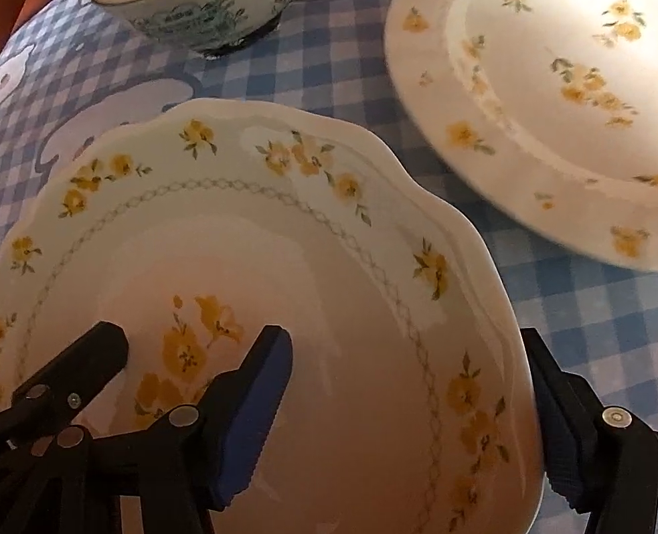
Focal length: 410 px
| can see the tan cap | no |
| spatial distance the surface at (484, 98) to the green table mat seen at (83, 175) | can't see any green table mat |
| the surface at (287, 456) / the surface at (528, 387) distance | 8 centimeters |
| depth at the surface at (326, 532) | 11 centimeters |
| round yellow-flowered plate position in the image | (583, 92) |
